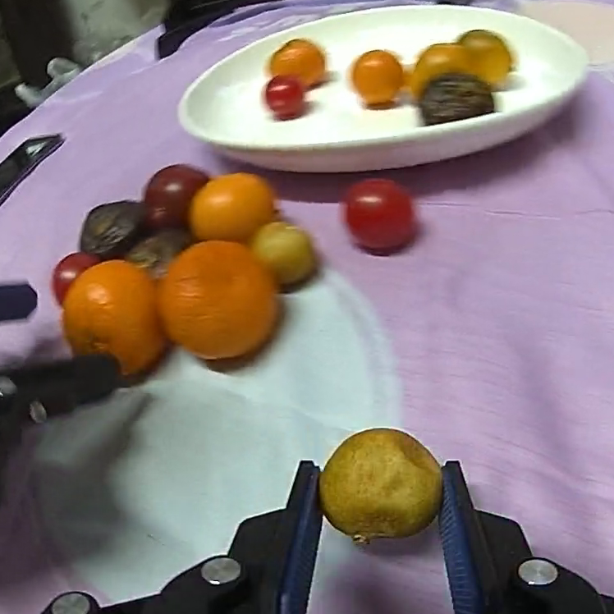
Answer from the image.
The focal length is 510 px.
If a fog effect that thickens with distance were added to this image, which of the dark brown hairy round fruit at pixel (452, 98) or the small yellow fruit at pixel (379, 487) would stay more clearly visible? The small yellow fruit
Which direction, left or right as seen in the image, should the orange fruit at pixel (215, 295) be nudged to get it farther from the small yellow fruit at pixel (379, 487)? Left
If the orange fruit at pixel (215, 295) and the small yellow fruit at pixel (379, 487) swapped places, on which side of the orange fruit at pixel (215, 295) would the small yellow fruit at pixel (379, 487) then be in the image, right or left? Left
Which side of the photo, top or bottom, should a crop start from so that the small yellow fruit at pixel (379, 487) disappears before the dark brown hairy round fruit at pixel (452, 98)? Bottom
